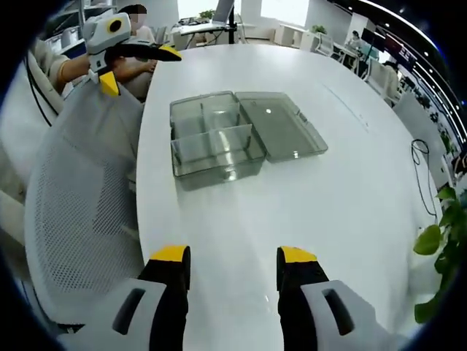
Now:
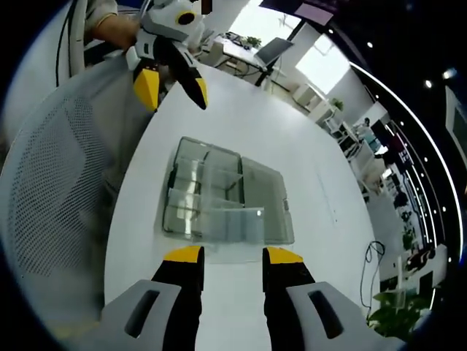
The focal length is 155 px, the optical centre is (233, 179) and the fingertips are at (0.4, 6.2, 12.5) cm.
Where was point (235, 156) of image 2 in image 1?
[227, 94]
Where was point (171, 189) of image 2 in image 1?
[173, 141]
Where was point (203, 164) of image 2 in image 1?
[202, 114]
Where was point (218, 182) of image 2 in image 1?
[222, 122]
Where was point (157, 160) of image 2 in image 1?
[160, 133]
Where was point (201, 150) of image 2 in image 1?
[193, 105]
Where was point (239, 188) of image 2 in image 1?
[244, 117]
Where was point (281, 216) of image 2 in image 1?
[301, 127]
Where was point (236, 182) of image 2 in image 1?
[239, 113]
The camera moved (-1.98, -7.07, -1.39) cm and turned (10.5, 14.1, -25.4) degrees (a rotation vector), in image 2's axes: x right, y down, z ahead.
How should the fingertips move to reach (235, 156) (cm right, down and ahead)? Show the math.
In image 1: (227, 94)
Lens distortion: too large to triangulate
Depth ≈ 29.2 cm
Right of the camera = (x − centre x) × depth ÷ focal length = (235 − 233) × 29.2 ÷ 155 = 0.4 cm
Down from the camera = (y − centre y) × depth ÷ focal length = (156 − 179) × 29.2 ÷ 155 = -4.3 cm
From the fingertips = (right, down, depth) − fingertips = (0.4, -4.3, 29.2) − (0.4, 6.2, 12.5) = (0.0, -10.5, 16.7) cm
Would closing now pinch that exact spot? no
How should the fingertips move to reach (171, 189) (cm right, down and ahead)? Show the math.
In image 1: (173, 141)
Lens distortion: too large to triangulate
Depth ≈ 18.9 cm
Right of the camera ≈ -8.2 cm
Down from the camera ≈ 1.4 cm
From the fingertips = (right, down, depth) − fingertips = (-8.2, 1.4, 18.9) − (0.4, 6.2, 12.5) = (-8.6, -4.8, 6.4) cm
Would closing now pinch that exact spot? no
